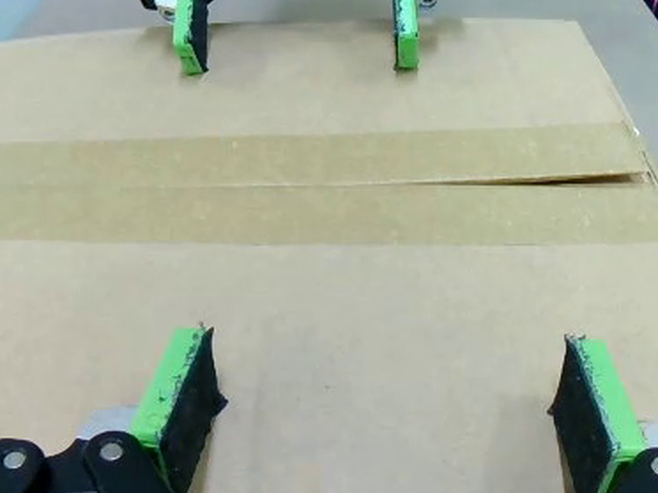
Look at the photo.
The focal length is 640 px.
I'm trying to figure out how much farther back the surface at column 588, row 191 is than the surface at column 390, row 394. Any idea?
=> 4.5 cm.
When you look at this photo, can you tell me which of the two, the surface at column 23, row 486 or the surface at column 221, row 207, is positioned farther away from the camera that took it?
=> The surface at column 221, row 207.
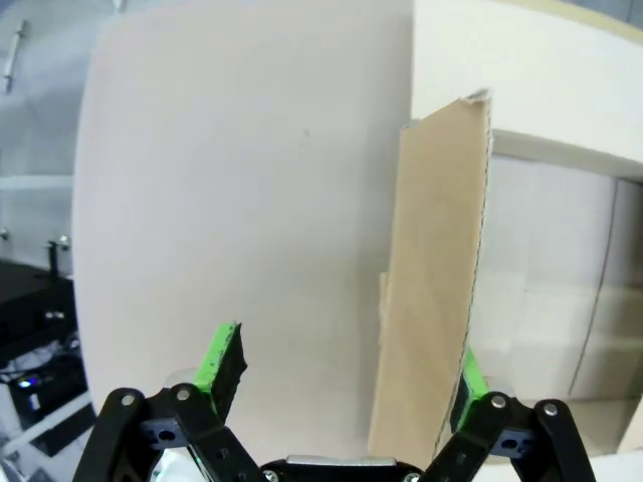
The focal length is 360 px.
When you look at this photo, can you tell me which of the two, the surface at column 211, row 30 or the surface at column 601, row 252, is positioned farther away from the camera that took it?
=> The surface at column 211, row 30.
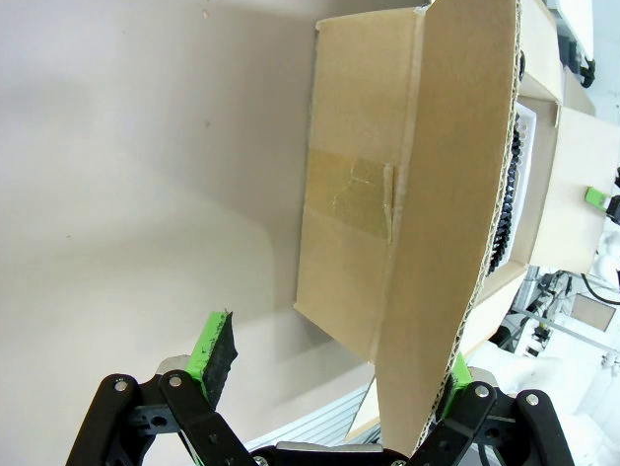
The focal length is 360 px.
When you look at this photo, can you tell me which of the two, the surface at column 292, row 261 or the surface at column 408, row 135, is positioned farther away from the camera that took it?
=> The surface at column 292, row 261.
